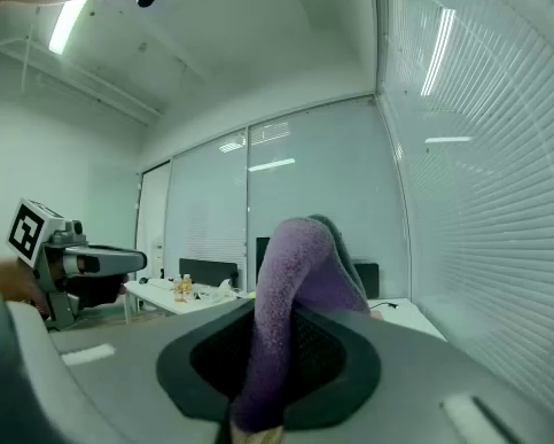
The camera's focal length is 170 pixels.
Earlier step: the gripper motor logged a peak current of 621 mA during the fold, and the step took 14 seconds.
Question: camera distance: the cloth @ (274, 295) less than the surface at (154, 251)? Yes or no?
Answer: yes

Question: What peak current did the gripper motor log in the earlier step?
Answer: The gripper motor logged a peak current of 621 mA.

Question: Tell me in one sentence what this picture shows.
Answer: A purple cloth sits right in front of a gripper's camera in a white office room, with another gripper carrying a black-and-white marker at the left and a white desk in the background.

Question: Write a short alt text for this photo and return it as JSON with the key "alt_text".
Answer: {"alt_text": "A gripper camera view of a purple cloth in a bright office with glass partitions and blinds"}

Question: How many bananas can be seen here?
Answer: There are no bananas in view.

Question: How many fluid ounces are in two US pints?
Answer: Two US pints contain 32 US fluid ounces.

